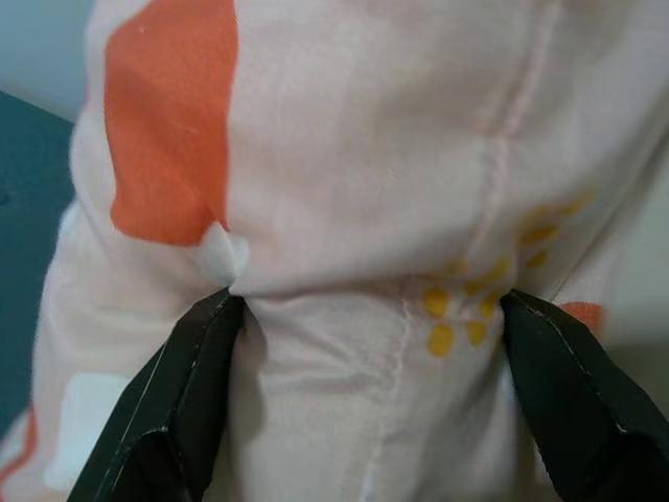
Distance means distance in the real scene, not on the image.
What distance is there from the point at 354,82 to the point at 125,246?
2.66 inches

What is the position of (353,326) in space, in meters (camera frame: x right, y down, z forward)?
(0.004, 0.016, 0.083)

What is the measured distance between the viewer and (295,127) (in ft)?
0.251

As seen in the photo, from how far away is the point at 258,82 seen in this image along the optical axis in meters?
0.076

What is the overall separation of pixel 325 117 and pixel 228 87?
18 millimetres

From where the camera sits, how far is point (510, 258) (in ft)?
0.296

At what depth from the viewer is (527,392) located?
0.088 m

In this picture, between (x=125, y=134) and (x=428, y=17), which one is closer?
(x=428, y=17)

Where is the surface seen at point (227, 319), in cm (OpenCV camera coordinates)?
(-2.3, 1.6, 9.2)

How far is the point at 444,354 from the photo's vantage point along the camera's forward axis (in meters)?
0.087

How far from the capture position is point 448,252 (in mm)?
80

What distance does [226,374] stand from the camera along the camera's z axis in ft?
0.283

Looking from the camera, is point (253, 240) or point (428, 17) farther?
point (253, 240)

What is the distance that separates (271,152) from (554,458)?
8.1 cm

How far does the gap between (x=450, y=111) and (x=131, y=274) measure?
0.284ft

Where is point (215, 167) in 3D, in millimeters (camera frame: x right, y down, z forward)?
(-23, -15, 82)

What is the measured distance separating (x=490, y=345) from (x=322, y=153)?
5.6 cm

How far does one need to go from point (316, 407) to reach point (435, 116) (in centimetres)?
5.9

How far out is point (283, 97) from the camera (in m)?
0.076

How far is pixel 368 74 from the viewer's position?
0.070m
